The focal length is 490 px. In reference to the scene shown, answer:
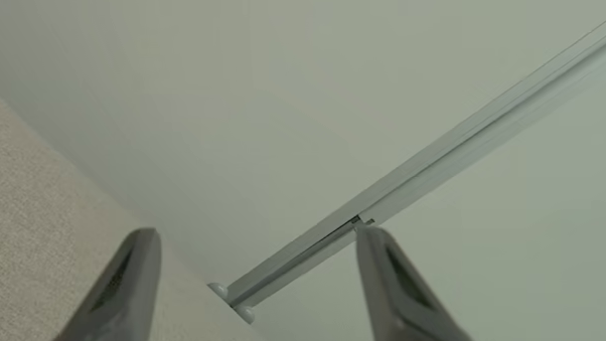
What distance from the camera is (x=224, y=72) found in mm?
657

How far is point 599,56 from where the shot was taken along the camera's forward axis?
0.731 meters

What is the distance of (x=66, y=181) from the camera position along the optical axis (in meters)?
0.377

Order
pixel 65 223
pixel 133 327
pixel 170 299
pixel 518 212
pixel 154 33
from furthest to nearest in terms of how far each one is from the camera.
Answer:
pixel 518 212 > pixel 154 33 > pixel 170 299 > pixel 65 223 > pixel 133 327

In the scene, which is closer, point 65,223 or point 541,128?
point 65,223

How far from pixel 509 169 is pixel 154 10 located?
56.7cm

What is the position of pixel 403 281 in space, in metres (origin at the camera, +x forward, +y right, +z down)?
(0.088, 0.018, 0.020)

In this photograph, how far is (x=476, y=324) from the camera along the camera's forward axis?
886 mm

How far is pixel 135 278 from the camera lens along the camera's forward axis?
0.084 m

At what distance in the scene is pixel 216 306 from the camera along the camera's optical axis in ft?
1.517

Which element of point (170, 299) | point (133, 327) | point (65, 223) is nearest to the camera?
point (133, 327)

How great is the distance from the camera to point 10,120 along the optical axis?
14.59 inches

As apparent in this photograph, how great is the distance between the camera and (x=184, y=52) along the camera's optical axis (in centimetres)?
63.9

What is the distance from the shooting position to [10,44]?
601 millimetres

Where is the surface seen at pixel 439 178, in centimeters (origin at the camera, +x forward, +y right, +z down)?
(77.1, 20.8, 1.4)

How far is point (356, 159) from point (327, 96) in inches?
4.18

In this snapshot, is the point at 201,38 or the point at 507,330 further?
the point at 507,330

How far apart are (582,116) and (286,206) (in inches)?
18.21

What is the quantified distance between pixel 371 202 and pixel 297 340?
11.45 inches

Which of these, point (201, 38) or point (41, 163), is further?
point (201, 38)

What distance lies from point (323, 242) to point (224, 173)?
19.7 centimetres

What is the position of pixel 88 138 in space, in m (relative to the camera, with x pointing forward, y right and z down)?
(0.660, -0.295, -0.044)

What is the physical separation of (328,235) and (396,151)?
6.61 inches
